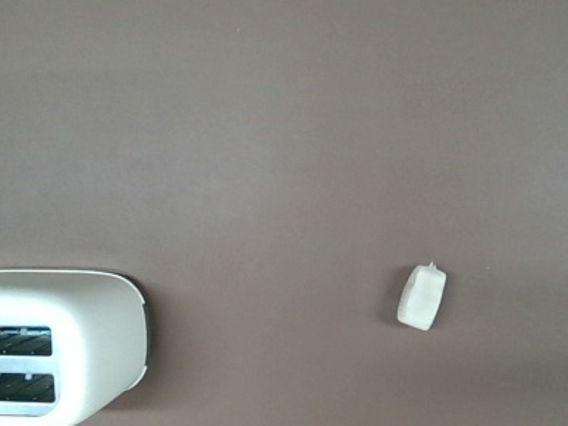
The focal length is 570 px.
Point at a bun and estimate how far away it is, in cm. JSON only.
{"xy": [420, 297], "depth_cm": 58.6}
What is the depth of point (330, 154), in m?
0.60
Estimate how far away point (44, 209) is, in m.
0.62
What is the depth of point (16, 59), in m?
0.60
